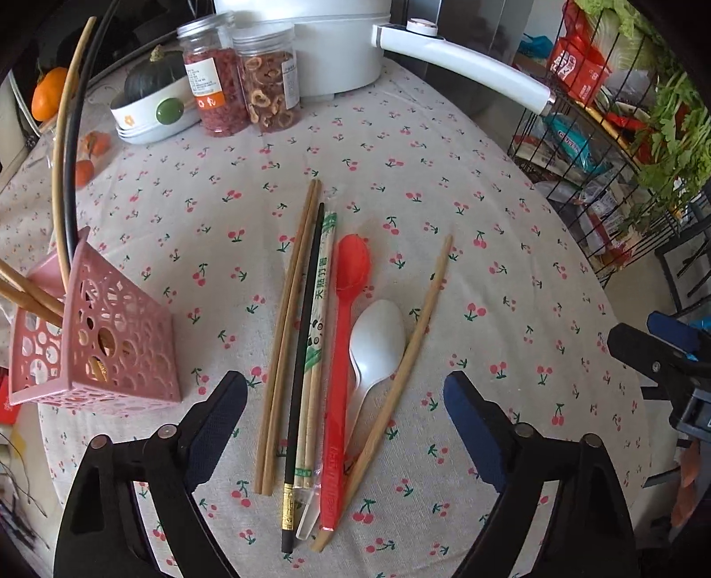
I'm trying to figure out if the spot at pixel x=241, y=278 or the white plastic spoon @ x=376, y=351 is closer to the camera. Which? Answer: The white plastic spoon @ x=376, y=351
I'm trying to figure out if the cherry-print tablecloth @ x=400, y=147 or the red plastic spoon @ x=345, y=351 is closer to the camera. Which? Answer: The red plastic spoon
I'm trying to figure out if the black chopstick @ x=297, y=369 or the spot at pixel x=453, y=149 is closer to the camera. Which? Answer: The black chopstick @ x=297, y=369
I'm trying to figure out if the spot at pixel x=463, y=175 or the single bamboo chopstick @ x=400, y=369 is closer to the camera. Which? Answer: The single bamboo chopstick @ x=400, y=369
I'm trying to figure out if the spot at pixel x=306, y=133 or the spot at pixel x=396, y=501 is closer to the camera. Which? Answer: The spot at pixel x=396, y=501
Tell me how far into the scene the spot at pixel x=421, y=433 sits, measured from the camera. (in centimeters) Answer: 14.8 centimetres
